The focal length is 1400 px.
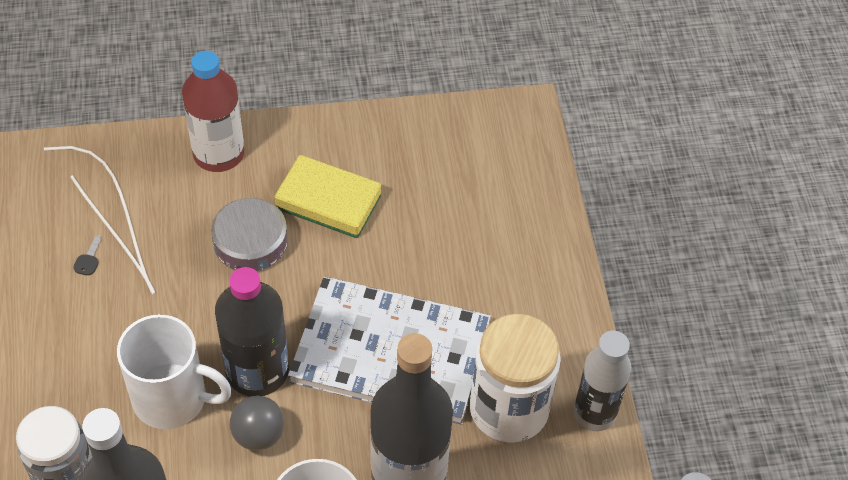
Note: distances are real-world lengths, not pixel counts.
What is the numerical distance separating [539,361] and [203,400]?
35.9 centimetres

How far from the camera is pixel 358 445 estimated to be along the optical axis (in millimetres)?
1477

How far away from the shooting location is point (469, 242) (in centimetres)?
162.7

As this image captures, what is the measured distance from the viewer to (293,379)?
4.959 ft

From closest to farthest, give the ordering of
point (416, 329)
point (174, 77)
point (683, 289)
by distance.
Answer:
point (416, 329) < point (683, 289) < point (174, 77)

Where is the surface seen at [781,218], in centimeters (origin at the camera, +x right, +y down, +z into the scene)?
(61.3, -3.7, 240.9)

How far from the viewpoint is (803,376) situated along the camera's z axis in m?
2.234

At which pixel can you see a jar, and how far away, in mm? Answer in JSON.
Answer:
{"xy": [52, 445], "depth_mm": 1352}

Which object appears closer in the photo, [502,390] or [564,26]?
[502,390]

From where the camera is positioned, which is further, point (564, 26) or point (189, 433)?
point (564, 26)

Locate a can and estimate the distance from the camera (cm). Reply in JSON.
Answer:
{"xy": [249, 234], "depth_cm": 158.2}

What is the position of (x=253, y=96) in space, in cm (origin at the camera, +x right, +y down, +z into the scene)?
(-30.7, -25.8, 252.8)

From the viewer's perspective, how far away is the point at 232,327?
140.1 cm

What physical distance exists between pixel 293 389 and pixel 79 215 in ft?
1.127

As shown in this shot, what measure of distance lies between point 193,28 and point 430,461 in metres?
1.506

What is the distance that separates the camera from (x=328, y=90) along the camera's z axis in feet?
8.335

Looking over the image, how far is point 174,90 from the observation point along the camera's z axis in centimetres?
253.0

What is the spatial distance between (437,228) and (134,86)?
1078 mm

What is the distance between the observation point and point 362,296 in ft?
5.127
